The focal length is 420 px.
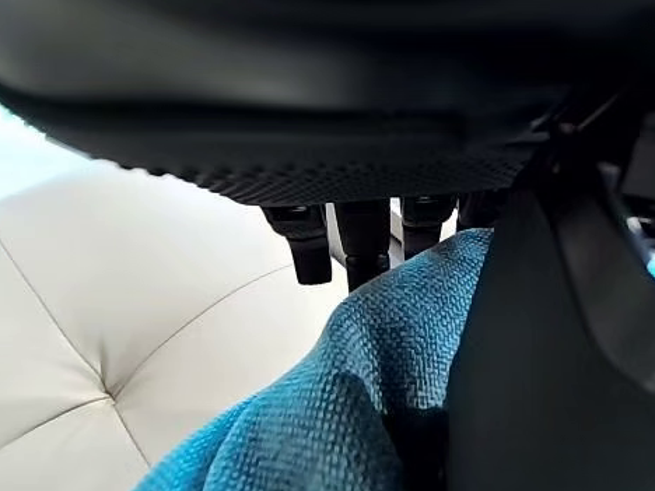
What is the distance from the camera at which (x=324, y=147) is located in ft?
0.22

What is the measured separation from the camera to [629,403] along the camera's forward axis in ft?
0.15

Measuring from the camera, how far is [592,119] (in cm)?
5.5

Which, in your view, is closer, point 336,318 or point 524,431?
point 524,431

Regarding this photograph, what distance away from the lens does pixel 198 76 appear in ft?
0.20

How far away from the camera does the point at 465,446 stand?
2.66 inches

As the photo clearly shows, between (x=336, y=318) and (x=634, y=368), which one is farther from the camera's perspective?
(x=336, y=318)

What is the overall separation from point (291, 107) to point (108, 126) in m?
0.03

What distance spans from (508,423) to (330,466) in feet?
0.09

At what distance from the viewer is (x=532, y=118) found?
5.8cm

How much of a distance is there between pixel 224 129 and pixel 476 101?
1.47 inches

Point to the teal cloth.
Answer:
(343, 439)

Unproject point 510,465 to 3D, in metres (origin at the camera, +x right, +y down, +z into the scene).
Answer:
(0.027, 0.033, 0.061)

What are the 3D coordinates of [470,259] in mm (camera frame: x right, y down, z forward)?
(30, 3, 85)

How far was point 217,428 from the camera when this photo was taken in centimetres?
8.6

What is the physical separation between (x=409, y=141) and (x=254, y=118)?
0.076 feet

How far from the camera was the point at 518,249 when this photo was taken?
0.196 ft
